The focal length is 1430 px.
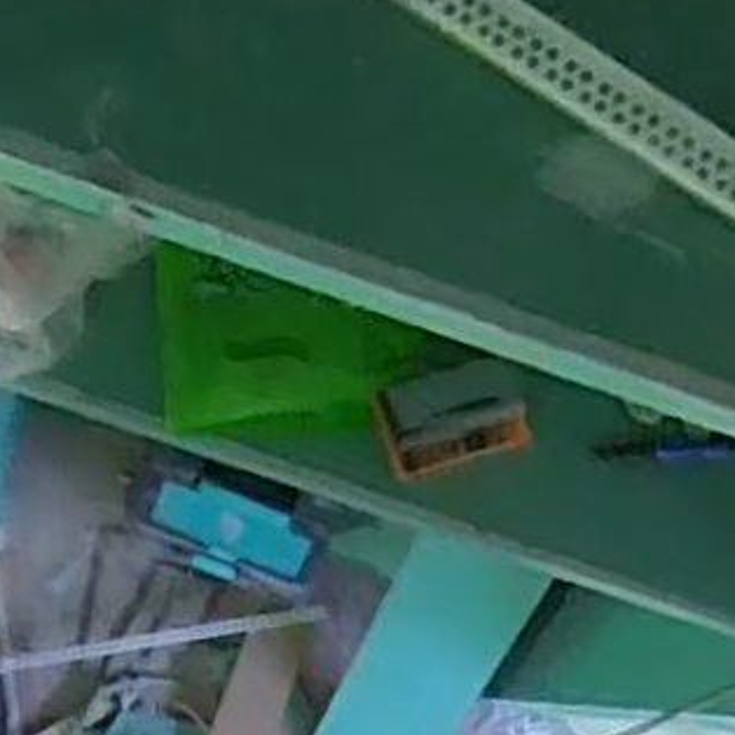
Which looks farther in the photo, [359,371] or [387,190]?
[359,371]

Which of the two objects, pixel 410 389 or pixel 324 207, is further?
pixel 410 389

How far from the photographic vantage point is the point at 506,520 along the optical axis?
97.6 cm

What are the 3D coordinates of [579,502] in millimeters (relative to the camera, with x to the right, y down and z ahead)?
(140, 90, 960)

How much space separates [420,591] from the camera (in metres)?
2.34

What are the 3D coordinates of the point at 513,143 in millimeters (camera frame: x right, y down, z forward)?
(55, -85, 571)

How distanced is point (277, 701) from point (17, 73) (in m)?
1.97

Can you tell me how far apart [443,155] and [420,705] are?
192.6cm

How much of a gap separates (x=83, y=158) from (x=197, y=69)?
0.183 ft

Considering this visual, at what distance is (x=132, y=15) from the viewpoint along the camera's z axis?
0.55m

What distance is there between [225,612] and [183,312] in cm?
166.6

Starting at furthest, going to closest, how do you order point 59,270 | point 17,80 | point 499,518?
point 499,518, point 59,270, point 17,80

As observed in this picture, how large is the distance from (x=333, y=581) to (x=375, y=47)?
74.06 inches

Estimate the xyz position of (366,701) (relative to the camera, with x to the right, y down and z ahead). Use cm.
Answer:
(0.0, 56.4, 238.1)

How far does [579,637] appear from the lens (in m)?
2.39

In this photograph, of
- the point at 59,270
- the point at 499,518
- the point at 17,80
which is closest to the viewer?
the point at 17,80

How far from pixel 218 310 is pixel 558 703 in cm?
164.8

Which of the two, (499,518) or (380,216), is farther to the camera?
(499,518)

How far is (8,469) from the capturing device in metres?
2.35

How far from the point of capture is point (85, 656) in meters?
2.33

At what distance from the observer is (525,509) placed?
0.97 metres

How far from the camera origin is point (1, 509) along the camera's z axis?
2358 millimetres

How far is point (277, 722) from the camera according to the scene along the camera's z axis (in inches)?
93.91
